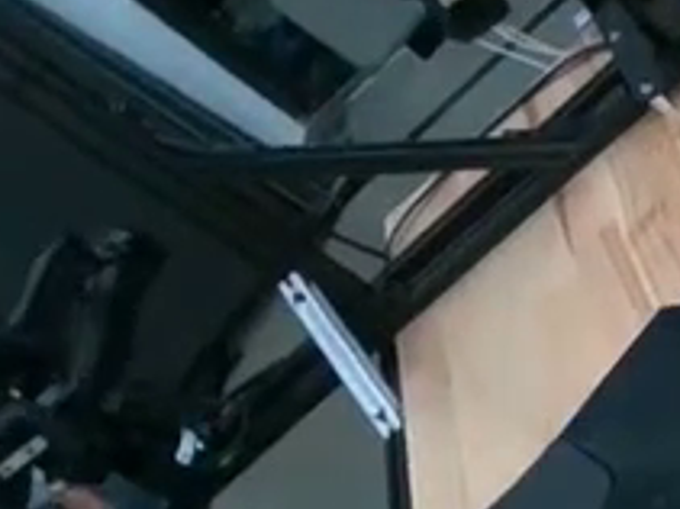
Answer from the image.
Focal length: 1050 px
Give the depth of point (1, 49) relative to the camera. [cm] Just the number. 79.6
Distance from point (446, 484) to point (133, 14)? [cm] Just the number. 322.5
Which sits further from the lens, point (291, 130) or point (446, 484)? point (291, 130)
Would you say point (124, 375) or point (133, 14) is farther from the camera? point (133, 14)
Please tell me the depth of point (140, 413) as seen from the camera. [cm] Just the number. 100.8
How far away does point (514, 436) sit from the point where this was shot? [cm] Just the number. 71.6
